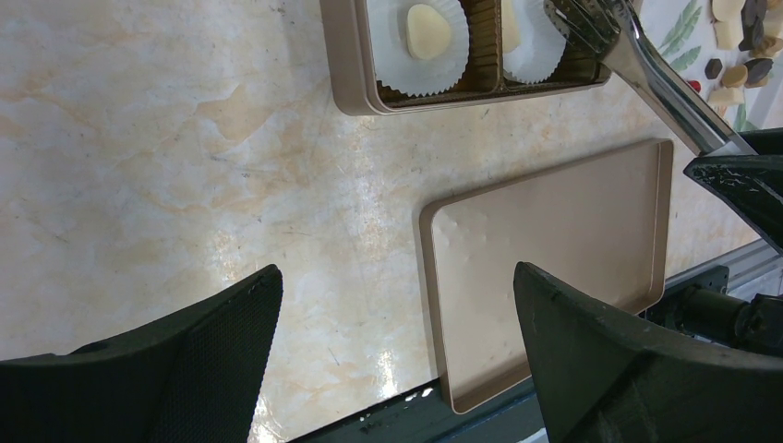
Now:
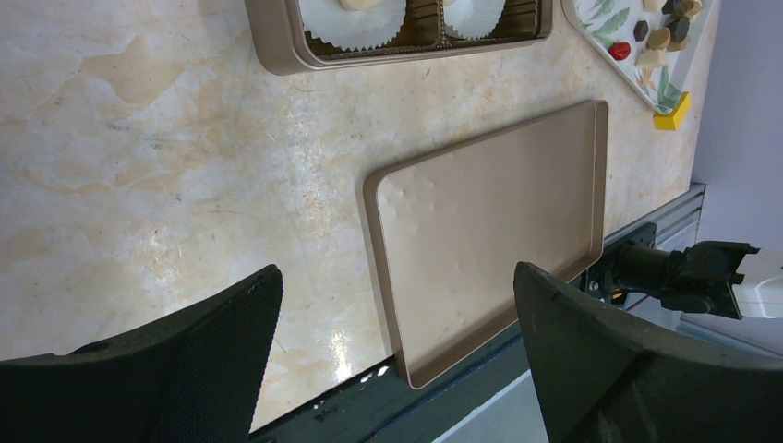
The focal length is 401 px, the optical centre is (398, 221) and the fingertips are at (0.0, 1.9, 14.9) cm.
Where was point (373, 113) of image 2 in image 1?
[433, 149]
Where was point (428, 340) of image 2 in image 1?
[474, 366]
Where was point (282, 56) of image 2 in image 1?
[355, 101]
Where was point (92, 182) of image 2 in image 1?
[194, 203]
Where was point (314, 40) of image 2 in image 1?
[384, 88]
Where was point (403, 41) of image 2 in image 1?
[463, 87]
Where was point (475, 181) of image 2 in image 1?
[529, 215]
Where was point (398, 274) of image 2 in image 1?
[447, 300]
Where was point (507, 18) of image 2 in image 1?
[566, 63]
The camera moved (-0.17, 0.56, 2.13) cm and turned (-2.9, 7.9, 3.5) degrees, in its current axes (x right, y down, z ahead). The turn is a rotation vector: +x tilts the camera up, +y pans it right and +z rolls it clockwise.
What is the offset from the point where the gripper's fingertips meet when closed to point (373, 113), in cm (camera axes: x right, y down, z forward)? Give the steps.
Same point in image 1: (433, 149)
Lens distortion: small
Corrected for the turn = (433, 149) rotated by (2.9, -7.9, -3.5) degrees = (373, 128)
Shift in y = 128 - 113 = 15 px
Pixels from centre = 128 - 221 = -93 px
Depth = (focal length * move down - pixels from centre * move ahead) / shift = (401 * 0.56 - (-93) * 2.13) / 15 = (224.56 - (-198.09)) / 15 = 422.65 / 15 = 28.2 cm
Right of the camera = (x - centre x) * depth / focal length = (373 - 398) * 28.2 / 401 = -1.8 cm
Down from the camera = (y - centre y) * depth / focal length = (113 - 221) * 28.2 / 401 = -7.6 cm
Offset = (right, down, depth) - fingertips = (-1.8, -7.6, 28.2) - (0.0, 1.9, 14.9) = (-1.8, -9.5, 13.3) cm
Between the fingers? no
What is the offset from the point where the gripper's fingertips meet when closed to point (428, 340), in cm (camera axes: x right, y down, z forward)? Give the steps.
Same point in image 1: (474, 366)
Lens distortion: small
Corrected for the turn = (474, 366) rotated by (2.9, -7.9, -3.5) degrees = (425, 338)
Shift in x = 425 - 428 = -3 px, too small to triangulate
Estimated depth: about 37.0 cm
Right of the camera = (x - centre x) * depth / focal length = (428 - 398) * 37.0 / 401 = 2.8 cm
Down from the camera = (y - centre y) * depth / focal length = (340 - 221) * 37.0 / 401 = 11.0 cm
Offset = (right, down, depth) - fingertips = (2.8, 11.0, 37.0) - (0.0, 1.9, 14.9) = (2.8, 9.1, 22.1) cm
Between the fingers? no
